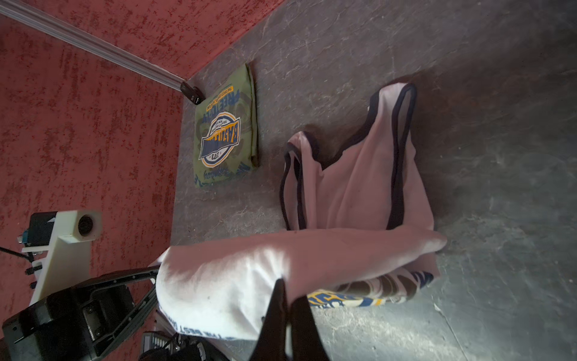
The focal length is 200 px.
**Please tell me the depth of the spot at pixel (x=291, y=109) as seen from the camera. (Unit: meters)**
0.398 m

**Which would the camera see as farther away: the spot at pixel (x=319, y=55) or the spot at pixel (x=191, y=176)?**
the spot at pixel (x=191, y=176)

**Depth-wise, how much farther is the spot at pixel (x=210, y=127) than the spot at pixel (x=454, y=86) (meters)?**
0.307 m

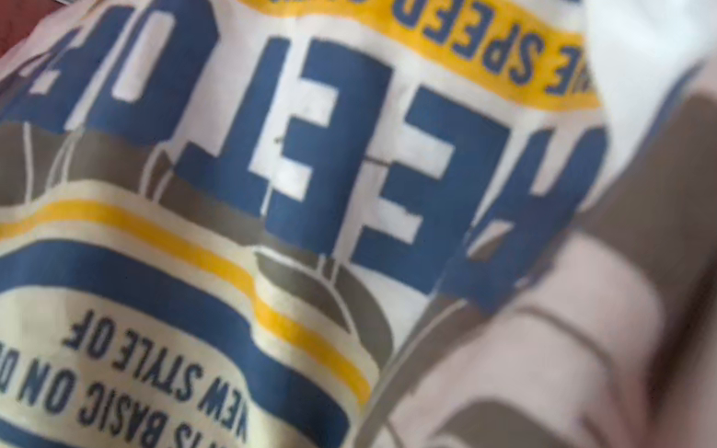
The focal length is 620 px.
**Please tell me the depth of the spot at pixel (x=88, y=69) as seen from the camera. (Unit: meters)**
0.130 m

